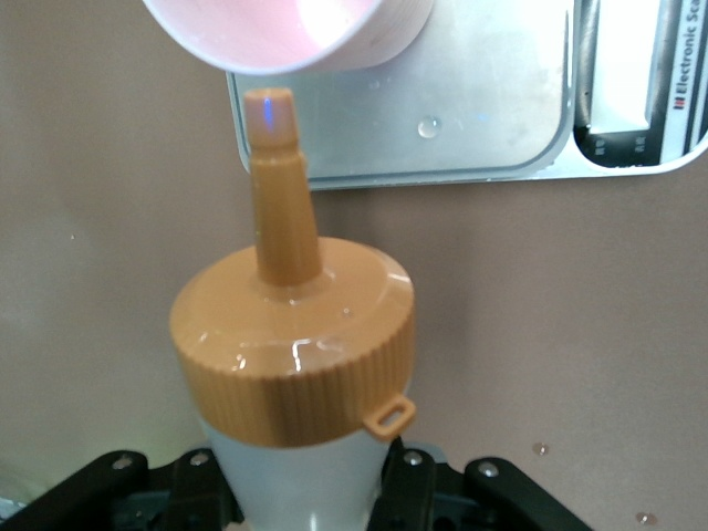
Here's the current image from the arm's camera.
Physically, the narrow nozzle at column 285, row 227 is about 1.4 in in length.
Measured from the camera, the narrow nozzle at column 285, row 227 is 3.0 in away.
